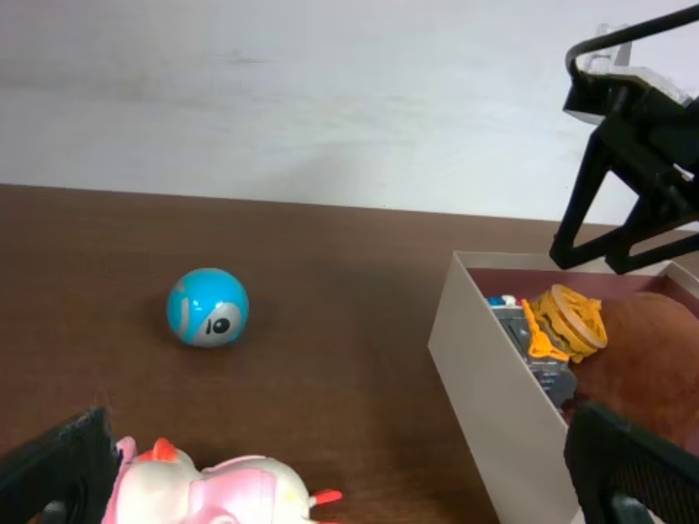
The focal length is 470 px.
If this picture were projected onto a screen, which side would the blue ball be on for the audience in front: right or left? Answer: left
If I put my fingers on the right side of the brown plush animal, from the camera's view, are they between the brown plush animal and the blue ball? Answer: no
Were the brown plush animal exchanged with an item placed at the very middle of the picture, in which direction, right or left, would the brown plush animal be carried? Answer: left
